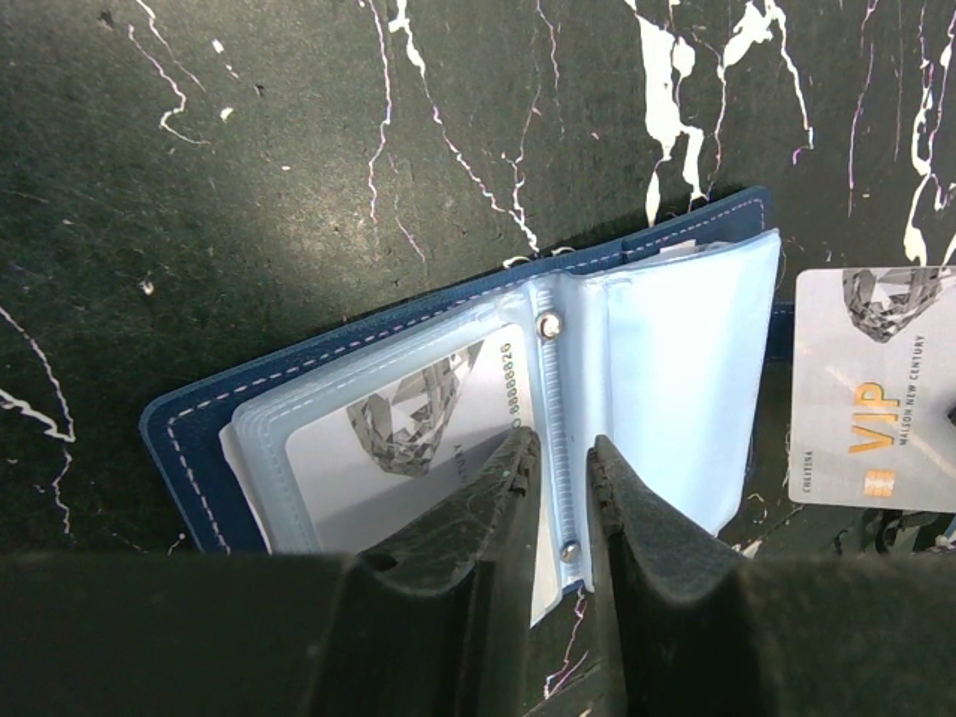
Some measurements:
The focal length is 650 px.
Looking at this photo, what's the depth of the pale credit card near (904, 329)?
170 millimetres
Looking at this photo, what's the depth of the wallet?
144 millimetres
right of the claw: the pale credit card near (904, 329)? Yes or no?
Yes
